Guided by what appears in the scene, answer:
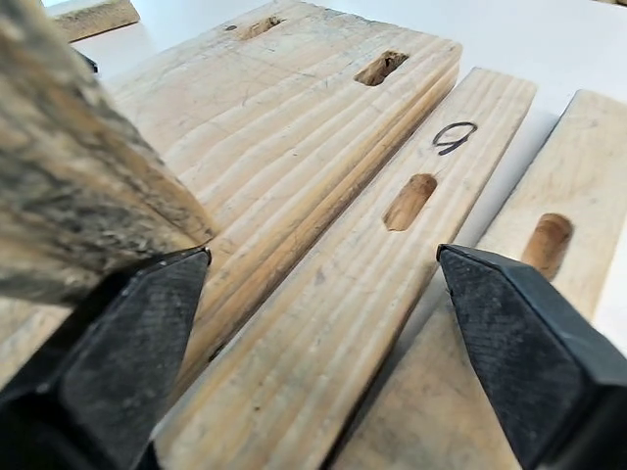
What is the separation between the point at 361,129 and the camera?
0.129 m

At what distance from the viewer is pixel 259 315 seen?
0.307 feet

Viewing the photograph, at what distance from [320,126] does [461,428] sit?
4.67 inches

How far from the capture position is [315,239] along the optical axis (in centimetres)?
12.2

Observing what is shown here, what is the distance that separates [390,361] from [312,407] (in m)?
0.028

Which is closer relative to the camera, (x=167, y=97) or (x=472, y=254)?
(x=472, y=254)

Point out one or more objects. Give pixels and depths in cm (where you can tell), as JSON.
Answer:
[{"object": "leg", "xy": [79, 187]}, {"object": "seat board", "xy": [295, 128], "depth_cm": 13.0}]

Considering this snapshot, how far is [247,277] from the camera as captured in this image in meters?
0.101

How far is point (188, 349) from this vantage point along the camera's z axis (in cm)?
8.9

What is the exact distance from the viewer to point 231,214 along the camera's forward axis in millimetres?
108

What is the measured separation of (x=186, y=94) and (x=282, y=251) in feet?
0.322

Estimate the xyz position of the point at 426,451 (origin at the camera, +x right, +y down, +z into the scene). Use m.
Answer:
(0.026, 0.050, 0.072)

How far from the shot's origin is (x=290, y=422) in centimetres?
7.6

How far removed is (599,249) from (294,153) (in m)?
0.114

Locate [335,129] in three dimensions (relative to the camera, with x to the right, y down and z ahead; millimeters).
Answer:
(8, -51, 129)

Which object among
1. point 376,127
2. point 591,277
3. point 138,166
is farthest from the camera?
point 376,127

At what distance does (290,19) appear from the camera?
18.6cm

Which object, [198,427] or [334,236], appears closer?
[198,427]
